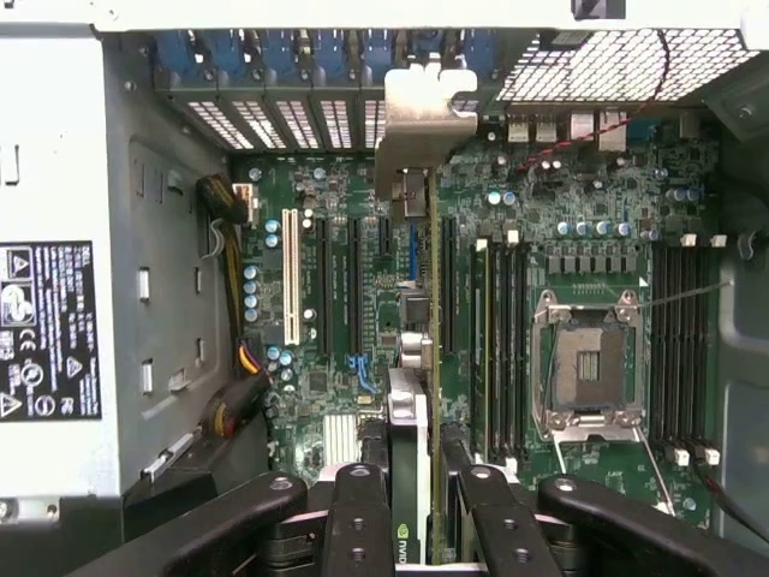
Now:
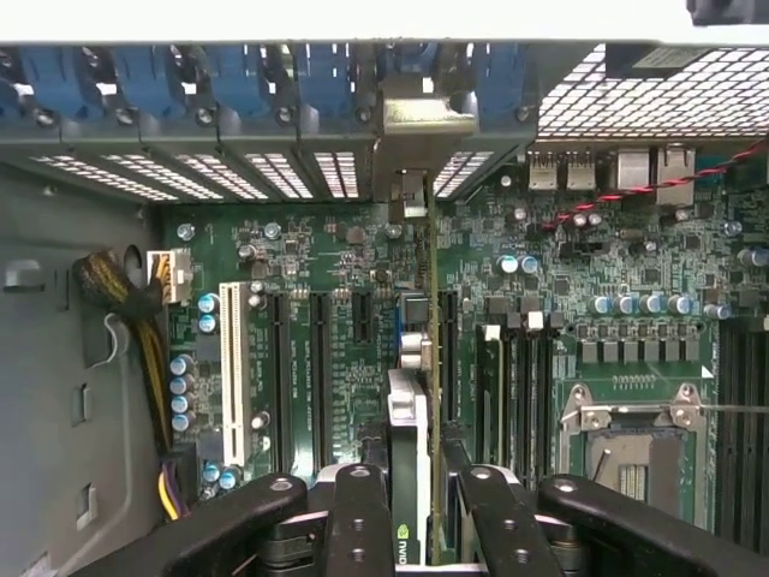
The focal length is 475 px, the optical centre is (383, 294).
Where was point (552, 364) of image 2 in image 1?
[526, 274]
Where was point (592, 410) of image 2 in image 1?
[557, 308]
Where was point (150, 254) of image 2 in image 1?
[234, 186]
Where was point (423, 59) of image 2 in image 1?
[435, 41]
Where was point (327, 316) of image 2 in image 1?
[360, 237]
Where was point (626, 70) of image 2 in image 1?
[548, 45]
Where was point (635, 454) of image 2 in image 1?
[589, 343]
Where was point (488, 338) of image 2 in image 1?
[478, 249]
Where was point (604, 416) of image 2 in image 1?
[566, 314]
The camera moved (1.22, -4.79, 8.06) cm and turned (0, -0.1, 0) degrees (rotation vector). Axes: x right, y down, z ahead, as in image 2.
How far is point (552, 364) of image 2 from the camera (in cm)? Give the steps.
Same point in image 1: (526, 274)
Lens distortion: small
With the camera's turn undone = (526, 274) rotated by (0, 0.1, 0) degrees = (527, 274)
Disparity in y = 274 − 364 = -90 px
Pixels from centre = 274 − 294 = -20 px
Depth = (focal length × move down − pixels from centre × move ahead) ÷ disparity = (475 × (-4.79) − (-20) × 8.06) ÷ (-90) = (-2275.25 − (-161.2)) ÷ (-90) = -2114.05 ÷ (-90) = 23.5 cm
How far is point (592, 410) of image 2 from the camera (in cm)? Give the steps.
Same point in image 1: (557, 308)
Lens distortion: small
With the camera's turn undone = (557, 308) rotated by (0, 0.1, 0) degrees = (558, 308)
Disparity in y = 308 − 410 = -102 px
Pixels from centre = 308 − 294 = 14 px
Depth = (focal length × move down − pixels from centre × move ahead) ÷ disparity = (475 × (-4.79) − 14 × 8.06) ÷ (-102) = (-2275.25 − 112.84) ÷ (-102) = -2388.09 ÷ (-102) = 23.4 cm
